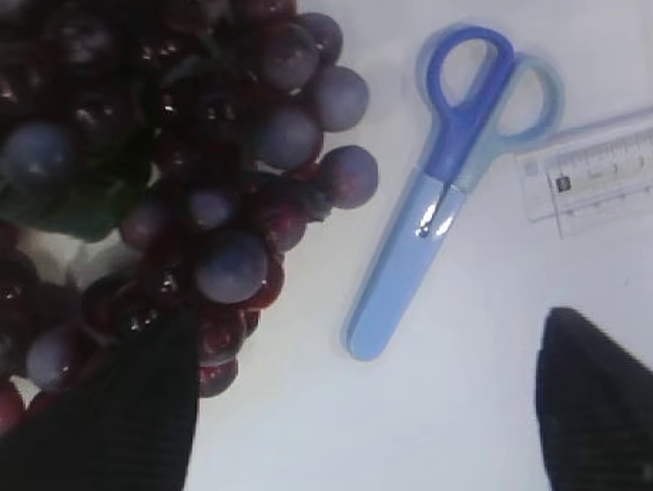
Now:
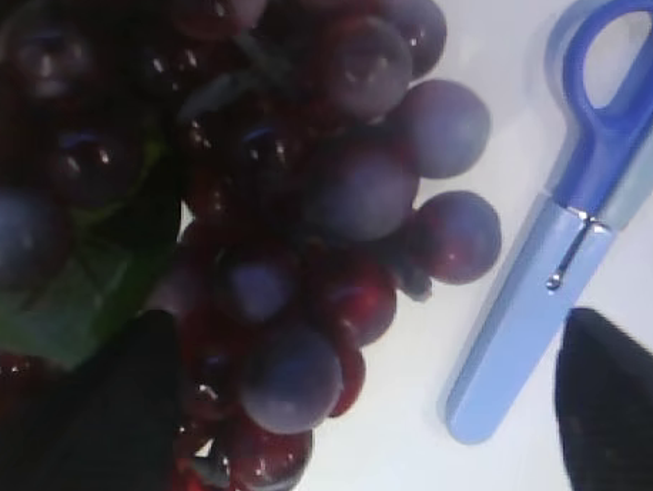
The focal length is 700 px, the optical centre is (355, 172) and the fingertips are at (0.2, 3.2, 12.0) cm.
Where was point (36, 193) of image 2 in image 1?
[65, 128]
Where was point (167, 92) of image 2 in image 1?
[152, 69]
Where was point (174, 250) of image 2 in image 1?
[147, 189]
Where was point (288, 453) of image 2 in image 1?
[226, 335]
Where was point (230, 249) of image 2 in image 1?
[189, 184]
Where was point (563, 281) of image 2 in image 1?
[430, 231]
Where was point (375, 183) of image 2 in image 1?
[292, 126]
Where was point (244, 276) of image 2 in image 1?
[199, 198]
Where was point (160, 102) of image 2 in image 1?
[144, 79]
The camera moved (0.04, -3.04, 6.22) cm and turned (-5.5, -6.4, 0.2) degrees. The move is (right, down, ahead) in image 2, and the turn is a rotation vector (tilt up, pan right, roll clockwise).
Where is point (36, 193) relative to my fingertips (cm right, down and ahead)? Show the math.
Match in image 1: (65, 128)
Lens distortion: small
Without the rotation = (65, 128) rotated by (5.5, 6.4, -0.2) degrees = (150, 64)
Shift in y = 64 - 193 = -129 px
Pixels from centre = 64 - 172 = -108 px
Depth = (focal length * move down - pixels from centre * move ahead) / shift = (700 * (-3.04) - (-108) * 6.22) / (-129) = (-2128 - (-671.76)) / (-129) = -1456.24 / (-129) = 11.3 cm
Right of the camera = (x - centre x) * depth / focal length = (36 - 355) * 11.3 / 700 = -5.1 cm
Down from the camera = (y - centre y) * depth / focal length = (193 - 172) * 11.3 / 700 = 0.3 cm
Offset = (right, down, depth) - fingertips = (-5.1, 0.3, 11.3) - (0.2, 3.2, 12.0) = (-5.3, -2.9, -0.7) cm
Would the fingertips close on that exact spot? no
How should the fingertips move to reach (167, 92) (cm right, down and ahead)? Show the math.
Match in image 1: (152, 69)
Lens distortion: small
Without the rotation = (152, 69) rotated by (5.5, 6.4, -0.2) degrees = (231, 3)
Shift in y = 3 - 92 = -89 px
Pixels from centre = 3 - 172 = -169 px
Depth = (focal length * move down - pixels from centre * move ahead) / shift = (700 * (-3.04) - (-169) * 6.22) / (-89) = (-2128 - (-1051.18)) / (-89) = -1076.82 / (-89) = 12.1 cm
Right of the camera = (x - centre x) * depth / focal length = (167 - 355) * 12.1 / 700 = -3.2 cm
Down from the camera = (y - centre y) * depth / focal length = (92 - 172) * 12.1 / 700 = -1.4 cm
Offset = (right, down, depth) - fingertips = (-3.2, -1.4, 12.1) - (0.2, 3.2, 12.0) = (-3.4, -4.6, 0.1) cm
Would the fingertips close on that exact spot? no
